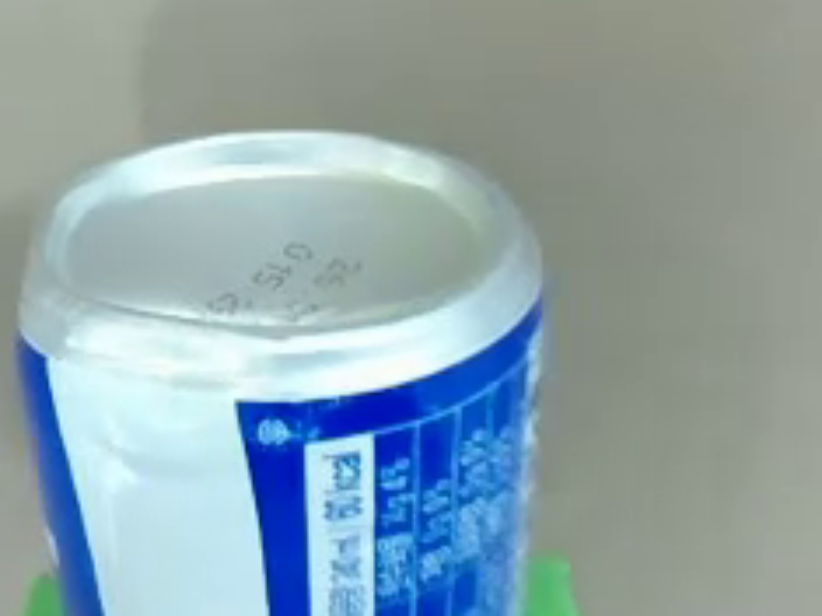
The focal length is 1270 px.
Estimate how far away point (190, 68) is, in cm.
13.4
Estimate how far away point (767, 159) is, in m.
0.133
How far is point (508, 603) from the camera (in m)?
0.109
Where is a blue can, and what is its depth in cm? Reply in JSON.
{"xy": [285, 568], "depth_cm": 9.6}
